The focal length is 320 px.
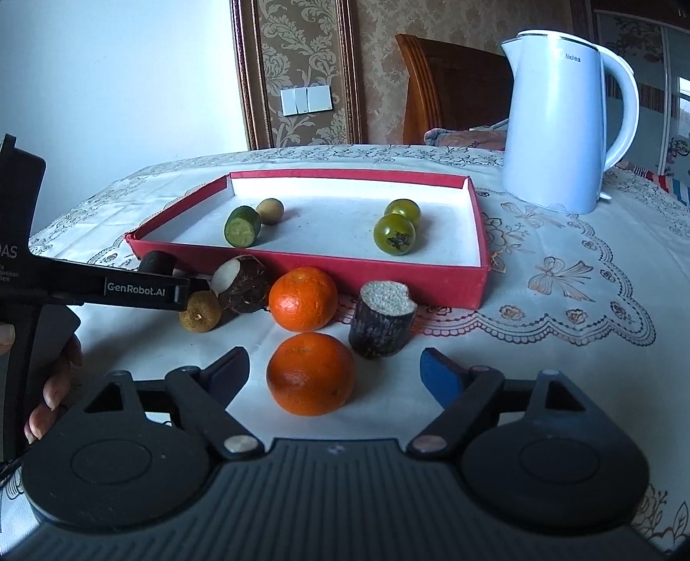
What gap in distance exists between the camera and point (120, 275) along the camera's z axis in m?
0.153

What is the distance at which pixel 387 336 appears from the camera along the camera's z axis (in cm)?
17.0

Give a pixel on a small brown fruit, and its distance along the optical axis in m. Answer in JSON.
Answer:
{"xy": [200, 311], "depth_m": 0.202}

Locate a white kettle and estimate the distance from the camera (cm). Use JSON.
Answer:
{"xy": [561, 120], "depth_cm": 28.4}

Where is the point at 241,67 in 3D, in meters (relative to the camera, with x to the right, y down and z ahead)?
(-0.282, -0.620, 0.802)

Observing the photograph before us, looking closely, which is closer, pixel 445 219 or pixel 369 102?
pixel 445 219

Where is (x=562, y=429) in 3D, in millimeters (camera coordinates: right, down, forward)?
(50, 34, 51)

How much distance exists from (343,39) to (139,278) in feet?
3.617

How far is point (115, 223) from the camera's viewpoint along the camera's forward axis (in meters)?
0.417

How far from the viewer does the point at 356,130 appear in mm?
1094

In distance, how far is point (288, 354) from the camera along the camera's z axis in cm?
14.5

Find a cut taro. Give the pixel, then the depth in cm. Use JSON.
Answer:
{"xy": [239, 282], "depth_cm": 20.0}

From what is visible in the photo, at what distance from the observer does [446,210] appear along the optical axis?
12.97 inches

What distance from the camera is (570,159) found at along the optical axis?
0.299 meters

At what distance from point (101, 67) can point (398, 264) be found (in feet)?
3.679

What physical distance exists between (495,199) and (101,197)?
791mm

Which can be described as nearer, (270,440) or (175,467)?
(175,467)

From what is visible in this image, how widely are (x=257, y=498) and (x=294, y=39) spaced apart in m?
1.122

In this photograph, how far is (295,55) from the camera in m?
0.862

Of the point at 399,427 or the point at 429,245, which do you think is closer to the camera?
the point at 399,427
